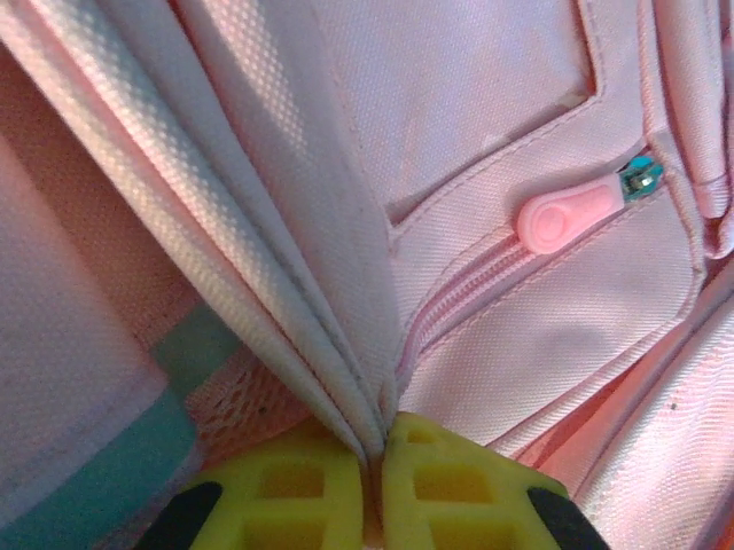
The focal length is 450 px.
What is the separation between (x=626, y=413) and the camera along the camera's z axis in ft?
0.38

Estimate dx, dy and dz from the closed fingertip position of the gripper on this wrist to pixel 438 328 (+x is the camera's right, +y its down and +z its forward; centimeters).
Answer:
(1.5, -2.2, 0.6)

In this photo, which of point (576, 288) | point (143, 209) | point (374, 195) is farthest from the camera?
point (576, 288)

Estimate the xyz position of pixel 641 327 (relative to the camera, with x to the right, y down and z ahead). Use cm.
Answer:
(7.1, 1.4, 11.4)

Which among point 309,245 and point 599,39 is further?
point 599,39

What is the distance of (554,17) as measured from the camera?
99mm

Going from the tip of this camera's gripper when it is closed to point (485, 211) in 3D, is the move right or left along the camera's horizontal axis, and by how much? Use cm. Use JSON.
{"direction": "right", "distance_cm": 2.5}

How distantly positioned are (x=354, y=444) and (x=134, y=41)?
2.54 inches

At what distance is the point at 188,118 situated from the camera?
2.26 inches

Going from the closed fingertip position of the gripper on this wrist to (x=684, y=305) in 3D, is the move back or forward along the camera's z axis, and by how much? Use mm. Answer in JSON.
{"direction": "forward", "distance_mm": 23}

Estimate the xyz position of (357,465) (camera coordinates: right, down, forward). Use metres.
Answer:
(-0.002, 0.030, 0.069)

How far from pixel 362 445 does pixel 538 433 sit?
5.5 centimetres

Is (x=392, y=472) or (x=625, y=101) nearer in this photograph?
(x=392, y=472)

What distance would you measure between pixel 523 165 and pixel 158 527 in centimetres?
9.5

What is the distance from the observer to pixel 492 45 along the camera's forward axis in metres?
0.10

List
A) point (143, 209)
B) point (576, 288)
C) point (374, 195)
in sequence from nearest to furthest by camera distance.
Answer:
point (143, 209)
point (374, 195)
point (576, 288)

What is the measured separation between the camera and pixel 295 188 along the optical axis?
0.07m

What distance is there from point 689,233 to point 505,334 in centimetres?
6.2

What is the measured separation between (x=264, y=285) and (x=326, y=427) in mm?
33

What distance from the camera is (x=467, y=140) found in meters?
0.10

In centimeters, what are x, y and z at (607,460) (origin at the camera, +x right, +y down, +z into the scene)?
(6.1, 4.7, 11.2)

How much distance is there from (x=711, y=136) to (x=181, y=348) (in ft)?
0.45

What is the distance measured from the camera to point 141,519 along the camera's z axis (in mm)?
64

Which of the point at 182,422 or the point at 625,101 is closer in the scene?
the point at 182,422

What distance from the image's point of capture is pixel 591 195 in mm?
106

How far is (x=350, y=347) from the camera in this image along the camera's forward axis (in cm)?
7.6

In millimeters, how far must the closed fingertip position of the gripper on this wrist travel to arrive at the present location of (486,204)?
56
